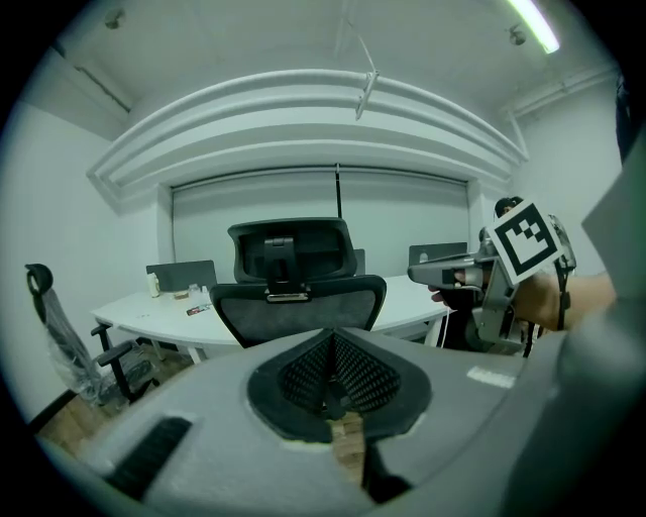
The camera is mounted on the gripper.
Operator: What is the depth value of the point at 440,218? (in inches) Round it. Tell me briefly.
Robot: In camera coordinates, the point at 440,218 has a depth of 56 in.
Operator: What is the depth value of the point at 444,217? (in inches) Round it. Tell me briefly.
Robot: In camera coordinates, the point at 444,217 has a depth of 56 in.
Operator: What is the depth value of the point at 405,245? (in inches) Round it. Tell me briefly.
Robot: In camera coordinates, the point at 405,245 has a depth of 56 in.
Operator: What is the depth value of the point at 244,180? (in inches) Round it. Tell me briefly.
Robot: In camera coordinates, the point at 244,180 has a depth of 47 in.
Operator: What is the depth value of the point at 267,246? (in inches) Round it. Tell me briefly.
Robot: In camera coordinates, the point at 267,246 has a depth of 11 in.
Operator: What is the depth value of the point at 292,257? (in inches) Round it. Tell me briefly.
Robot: In camera coordinates, the point at 292,257 has a depth of 11 in.
